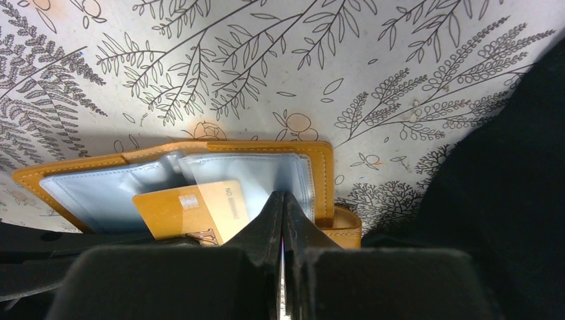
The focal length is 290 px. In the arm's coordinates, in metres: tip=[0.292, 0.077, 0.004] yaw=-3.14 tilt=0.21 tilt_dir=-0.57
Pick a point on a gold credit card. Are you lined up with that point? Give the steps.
Gold credit card: at (198, 211)
Where the gripper would land: (285, 191)
Gap right in the picture ≈ -0.044 m
Gap up in the picture ≈ -0.008 m
Picture right, in the arm's axes = (cos(yaw), sin(yaw)) = (cos(-3.14), sin(-3.14)) = (-1.000, -0.002)
Picture up, in the arm's axes = (-sin(yaw), cos(yaw)) = (0.002, -1.000)
Move = gap right · picture right + gap up · picture up = -0.044 · (-1.000, -0.002) + (-0.008) · (0.002, -1.000) = (0.044, 0.008) m
Target = tip + move = (0.292, 0.077) + (0.044, 0.008) = (0.336, 0.085) m
Length of the move = √(0.044² + 0.008²) = 0.045 m
Lined up (within 0.02 m)? 0.045 ≥ 0.02, so no
